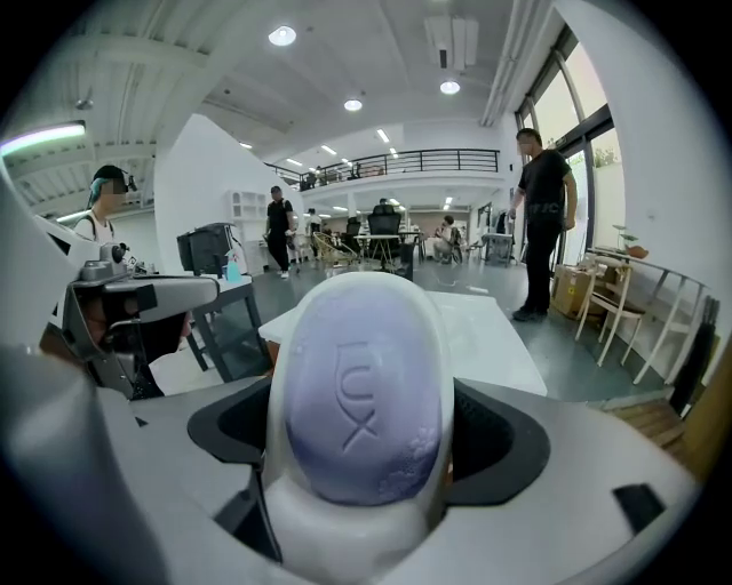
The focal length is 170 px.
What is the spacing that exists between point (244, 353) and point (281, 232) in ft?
7.802

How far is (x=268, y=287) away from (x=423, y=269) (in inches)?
110.81

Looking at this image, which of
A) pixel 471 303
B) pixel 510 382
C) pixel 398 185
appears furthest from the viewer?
pixel 398 185

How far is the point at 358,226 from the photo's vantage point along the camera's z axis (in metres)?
3.880

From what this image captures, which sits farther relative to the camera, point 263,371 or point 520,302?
point 520,302

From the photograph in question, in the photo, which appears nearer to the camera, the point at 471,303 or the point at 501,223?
the point at 471,303

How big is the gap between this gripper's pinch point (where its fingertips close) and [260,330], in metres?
0.404

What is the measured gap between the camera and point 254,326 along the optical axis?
1060 mm

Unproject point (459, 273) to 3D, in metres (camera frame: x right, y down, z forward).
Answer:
(1.735, -0.371, 2.863)

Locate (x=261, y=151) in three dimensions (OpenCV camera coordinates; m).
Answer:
(-4.500, -6.362, 5.709)

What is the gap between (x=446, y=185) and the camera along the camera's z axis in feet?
15.263

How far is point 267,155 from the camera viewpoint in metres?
5.932

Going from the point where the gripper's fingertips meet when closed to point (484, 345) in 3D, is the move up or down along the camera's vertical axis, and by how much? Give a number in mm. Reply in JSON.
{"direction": "down", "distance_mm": 55}

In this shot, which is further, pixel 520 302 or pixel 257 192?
pixel 257 192

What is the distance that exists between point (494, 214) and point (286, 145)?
8173mm

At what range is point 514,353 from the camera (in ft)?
0.885

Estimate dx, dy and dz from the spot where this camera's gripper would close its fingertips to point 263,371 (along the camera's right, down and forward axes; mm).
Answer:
(-702, 504, 974)

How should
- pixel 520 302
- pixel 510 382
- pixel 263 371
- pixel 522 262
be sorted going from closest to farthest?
pixel 510 382
pixel 263 371
pixel 520 302
pixel 522 262

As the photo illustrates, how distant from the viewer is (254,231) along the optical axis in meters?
3.434

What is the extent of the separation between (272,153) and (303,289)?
7.695 m

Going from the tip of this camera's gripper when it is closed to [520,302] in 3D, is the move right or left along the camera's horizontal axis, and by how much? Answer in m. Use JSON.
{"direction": "right", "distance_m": 1.847}

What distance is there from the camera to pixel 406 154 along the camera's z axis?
16.211 feet

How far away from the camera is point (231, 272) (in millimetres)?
904

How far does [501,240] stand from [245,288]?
5.141 metres

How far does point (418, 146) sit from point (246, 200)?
5576 mm

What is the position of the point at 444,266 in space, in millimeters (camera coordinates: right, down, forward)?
(1722, -581, 3426)

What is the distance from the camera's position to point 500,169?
149.13 inches
